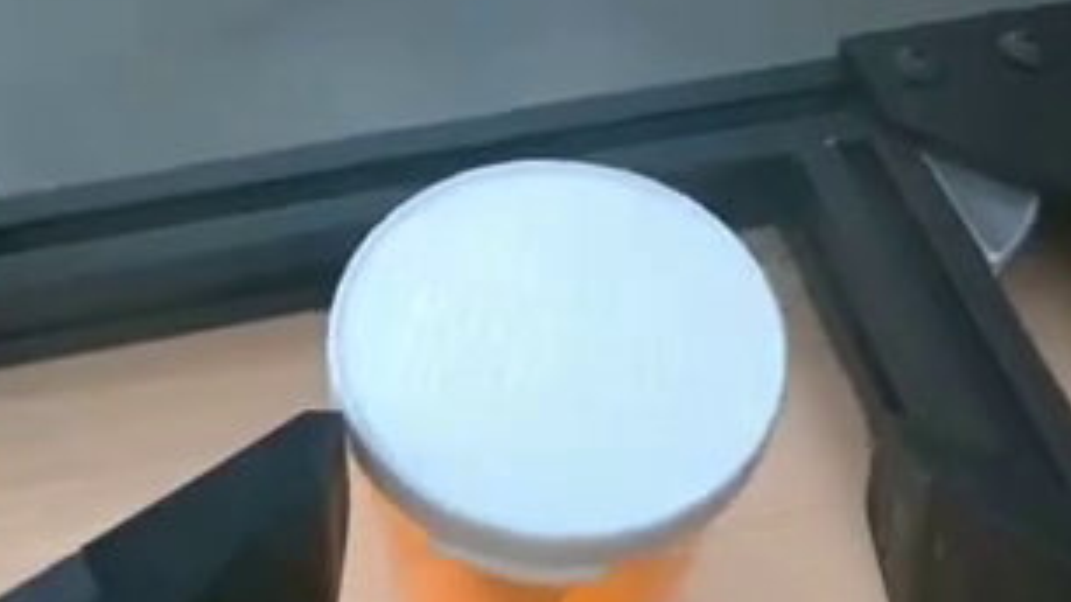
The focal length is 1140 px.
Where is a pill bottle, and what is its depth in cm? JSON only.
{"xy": [554, 341], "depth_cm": 11.7}
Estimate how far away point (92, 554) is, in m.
0.075
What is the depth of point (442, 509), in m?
0.108
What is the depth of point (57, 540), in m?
0.171
